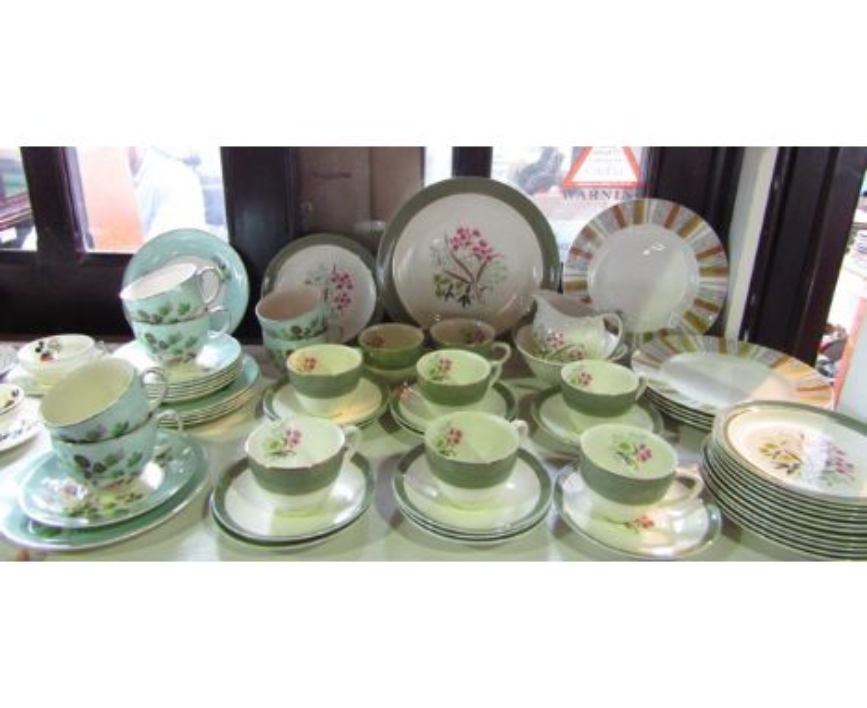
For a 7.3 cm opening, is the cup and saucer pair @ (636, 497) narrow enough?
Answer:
No.
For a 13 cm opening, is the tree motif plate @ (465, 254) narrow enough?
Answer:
No.
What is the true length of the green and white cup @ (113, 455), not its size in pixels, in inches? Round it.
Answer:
Around 4 in.
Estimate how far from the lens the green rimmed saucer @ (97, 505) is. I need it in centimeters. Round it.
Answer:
Around 97 cm.
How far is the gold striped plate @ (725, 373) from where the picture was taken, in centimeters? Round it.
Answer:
Around 119 cm.
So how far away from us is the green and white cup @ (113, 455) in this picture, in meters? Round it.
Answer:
Around 0.97 m.
